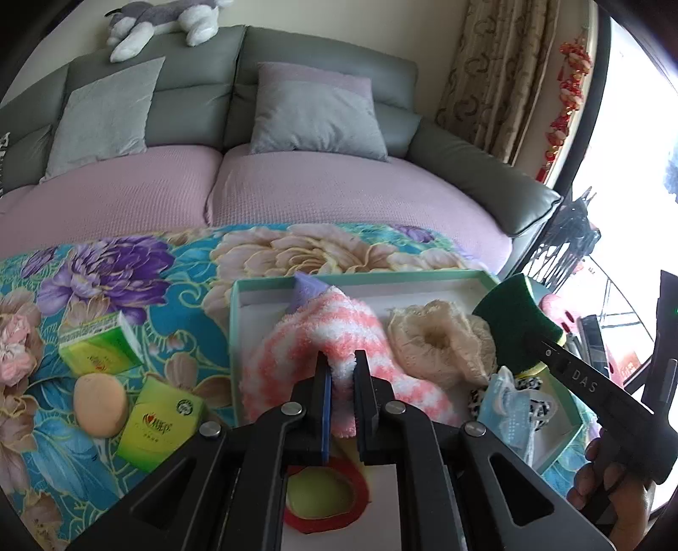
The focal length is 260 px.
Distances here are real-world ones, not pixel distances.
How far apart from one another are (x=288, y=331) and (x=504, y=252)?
2.471 ft

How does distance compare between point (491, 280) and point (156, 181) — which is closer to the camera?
point (491, 280)

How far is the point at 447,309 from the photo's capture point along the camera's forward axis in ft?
0.65

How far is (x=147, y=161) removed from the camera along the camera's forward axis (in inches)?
17.46

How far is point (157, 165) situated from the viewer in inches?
17.12

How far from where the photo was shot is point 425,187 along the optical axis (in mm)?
608

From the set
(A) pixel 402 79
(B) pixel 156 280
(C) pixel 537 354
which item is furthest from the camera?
(A) pixel 402 79

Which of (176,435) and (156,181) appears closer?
(176,435)

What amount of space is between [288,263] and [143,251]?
182mm

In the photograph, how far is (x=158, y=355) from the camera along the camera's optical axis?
0.17m

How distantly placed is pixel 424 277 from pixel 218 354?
21.6cm

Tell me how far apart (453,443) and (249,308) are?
0.20m

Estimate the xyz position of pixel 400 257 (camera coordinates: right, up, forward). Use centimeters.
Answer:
(8.3, 4.6, 34.0)

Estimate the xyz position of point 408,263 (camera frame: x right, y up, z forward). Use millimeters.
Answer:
(92, 37, 332)

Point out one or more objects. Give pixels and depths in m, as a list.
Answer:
- cream crocheted scrunchie (436, 339): 0.202 m
- mint-rimmed white tray (381, 278): 0.254 m

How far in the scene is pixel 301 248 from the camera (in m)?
0.31

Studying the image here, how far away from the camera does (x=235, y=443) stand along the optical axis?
0.210 feet

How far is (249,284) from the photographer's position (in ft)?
0.69
